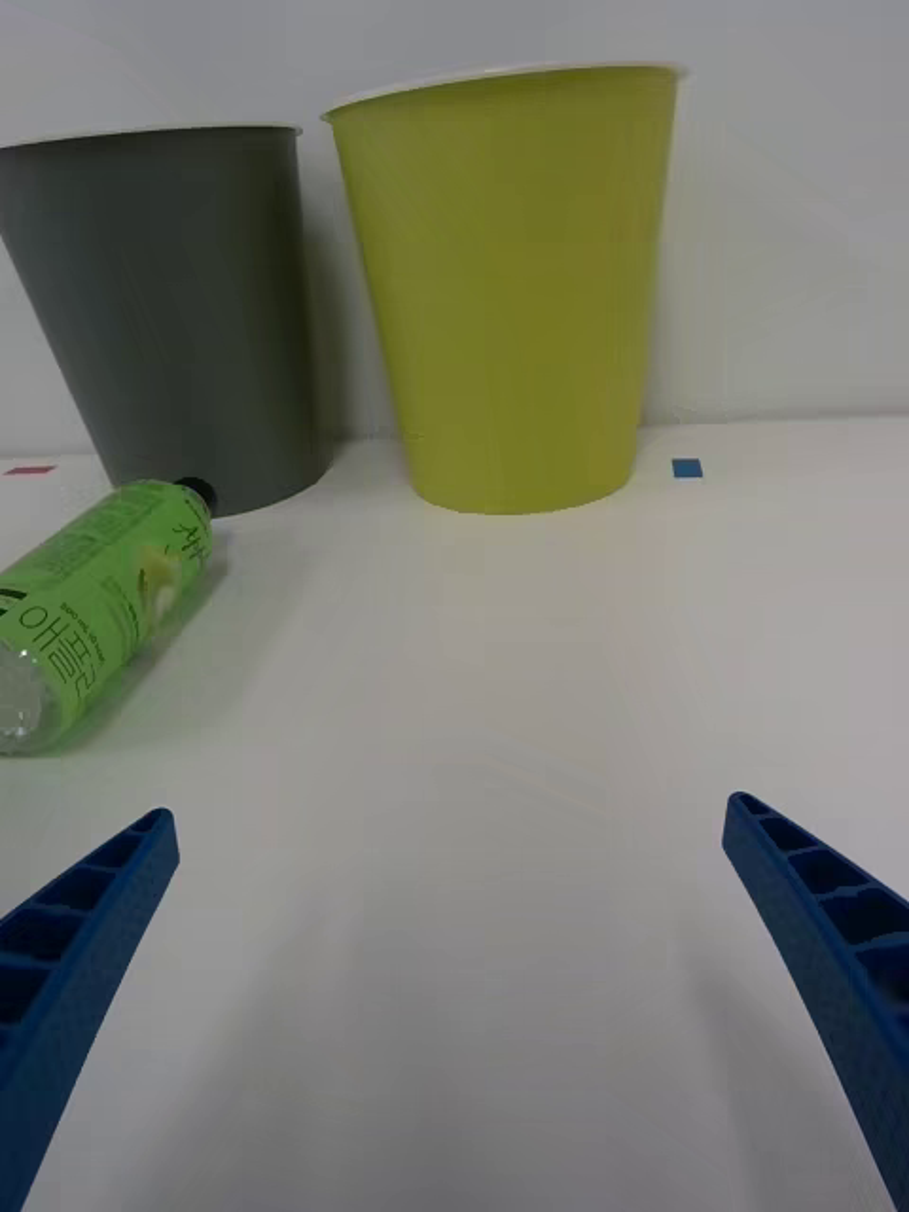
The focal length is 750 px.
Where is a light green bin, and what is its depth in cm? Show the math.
Location: (512, 286)
Edges: (500, 70), (523, 513)
Apparent size = √((523 − 500)² + (513 − 70)²) = 444 px
Actual size ≈ 22.9 cm
Depth = focal length × actual size / apparent size = 750 × 22.9 / 444 = 38.7 cm
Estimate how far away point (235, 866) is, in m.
0.238
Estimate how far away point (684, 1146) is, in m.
0.158
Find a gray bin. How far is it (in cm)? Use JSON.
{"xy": [180, 320], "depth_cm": 44.3}
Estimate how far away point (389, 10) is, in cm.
48.8
